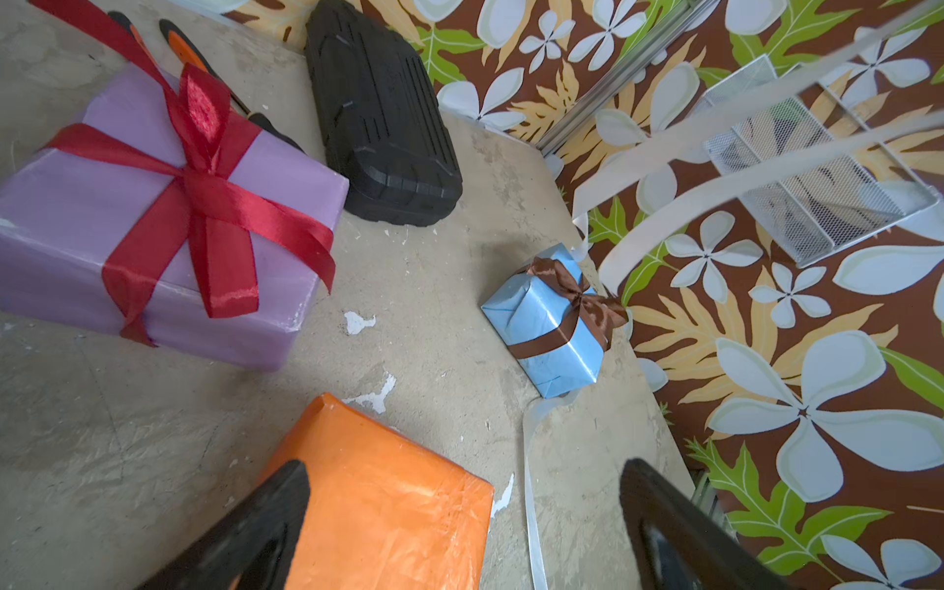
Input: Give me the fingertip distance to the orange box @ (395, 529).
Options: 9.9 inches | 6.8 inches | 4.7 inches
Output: 4.7 inches
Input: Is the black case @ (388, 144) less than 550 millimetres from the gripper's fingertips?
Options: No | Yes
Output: Yes
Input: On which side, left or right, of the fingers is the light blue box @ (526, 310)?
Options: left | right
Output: right
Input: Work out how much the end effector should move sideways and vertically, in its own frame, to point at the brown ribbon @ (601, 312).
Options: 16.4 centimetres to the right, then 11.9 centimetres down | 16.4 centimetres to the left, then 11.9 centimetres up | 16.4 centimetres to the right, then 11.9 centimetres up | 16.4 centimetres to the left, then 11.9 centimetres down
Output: 16.4 centimetres to the right, then 11.9 centimetres down
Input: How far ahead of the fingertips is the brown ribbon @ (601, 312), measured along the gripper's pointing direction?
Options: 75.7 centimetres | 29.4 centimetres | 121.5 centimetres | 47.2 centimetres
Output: 29.4 centimetres
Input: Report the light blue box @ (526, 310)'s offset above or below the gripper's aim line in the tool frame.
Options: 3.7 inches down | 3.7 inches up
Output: 3.7 inches down
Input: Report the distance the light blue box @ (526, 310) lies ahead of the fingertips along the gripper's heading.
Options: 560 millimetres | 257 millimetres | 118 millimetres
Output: 257 millimetres
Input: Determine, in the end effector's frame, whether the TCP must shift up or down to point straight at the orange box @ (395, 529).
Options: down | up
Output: down
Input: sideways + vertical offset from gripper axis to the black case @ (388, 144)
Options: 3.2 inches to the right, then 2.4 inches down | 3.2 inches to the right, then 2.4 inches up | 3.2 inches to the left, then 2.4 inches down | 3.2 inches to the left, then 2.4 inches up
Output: 3.2 inches to the left, then 2.4 inches up
